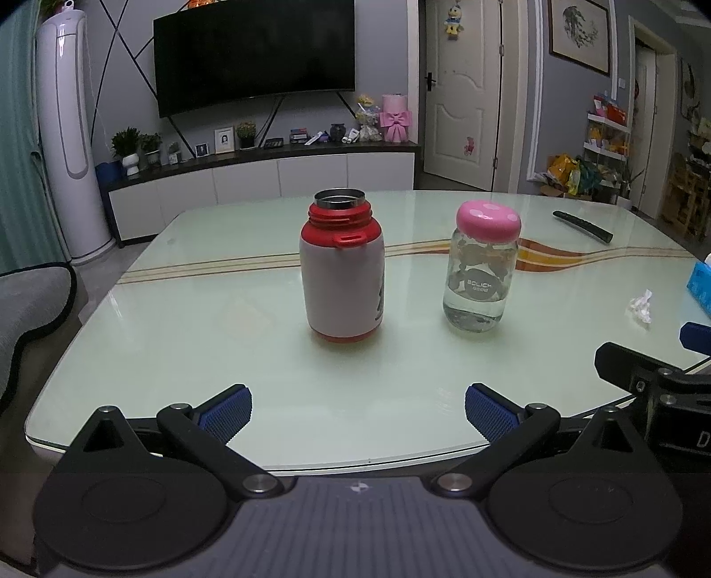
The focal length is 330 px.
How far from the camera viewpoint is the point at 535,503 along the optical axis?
4.7 centimetres

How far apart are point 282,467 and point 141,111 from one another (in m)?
2.401

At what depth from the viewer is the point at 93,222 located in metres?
1.593

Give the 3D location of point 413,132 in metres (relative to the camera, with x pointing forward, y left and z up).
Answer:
(1.924, -0.347, 1.138)

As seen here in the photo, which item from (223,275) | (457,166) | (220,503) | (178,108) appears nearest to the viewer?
(220,503)

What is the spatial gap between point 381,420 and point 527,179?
260.4cm

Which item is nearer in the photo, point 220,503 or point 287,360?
point 220,503

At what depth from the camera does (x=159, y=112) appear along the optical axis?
1.531 metres

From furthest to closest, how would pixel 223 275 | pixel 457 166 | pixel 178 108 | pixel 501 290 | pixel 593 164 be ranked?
pixel 457 166
pixel 593 164
pixel 178 108
pixel 223 275
pixel 501 290

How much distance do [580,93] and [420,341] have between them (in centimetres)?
283.4

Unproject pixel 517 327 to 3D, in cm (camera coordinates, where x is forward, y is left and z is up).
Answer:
(36.1, -18.6, -2.4)

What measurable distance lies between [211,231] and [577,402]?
0.668 metres

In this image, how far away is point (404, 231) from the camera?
58.1cm

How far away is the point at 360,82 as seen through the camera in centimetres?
173.3

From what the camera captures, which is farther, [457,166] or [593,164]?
[457,166]

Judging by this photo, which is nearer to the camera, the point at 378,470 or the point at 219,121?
the point at 378,470

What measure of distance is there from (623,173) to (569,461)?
3.287m

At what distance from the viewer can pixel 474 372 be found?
309 mm

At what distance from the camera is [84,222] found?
1.537 meters

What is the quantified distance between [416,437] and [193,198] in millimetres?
1912

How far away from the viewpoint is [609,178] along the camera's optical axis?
2043 mm

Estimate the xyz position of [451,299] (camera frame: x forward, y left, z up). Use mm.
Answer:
(348, -98, 9)

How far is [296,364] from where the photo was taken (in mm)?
321
